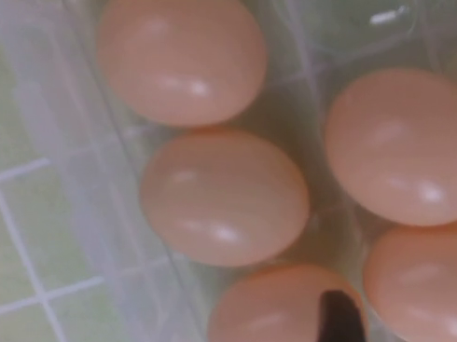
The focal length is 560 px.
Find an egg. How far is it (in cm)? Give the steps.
Position in the image: (412, 145)
Endpoints: (373, 211), (452, 83)
Apparent size = sqrt((452 - 373)^2 + (211 - 83)^2) = 150 px
Physical size: about 4.2 cm
Distance from the camera = focal length * physical size / apparent size = 560 * 4.2 / 150 = 15.7 cm
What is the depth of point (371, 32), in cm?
18.6
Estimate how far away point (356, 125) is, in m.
0.160
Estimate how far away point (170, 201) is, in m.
0.162
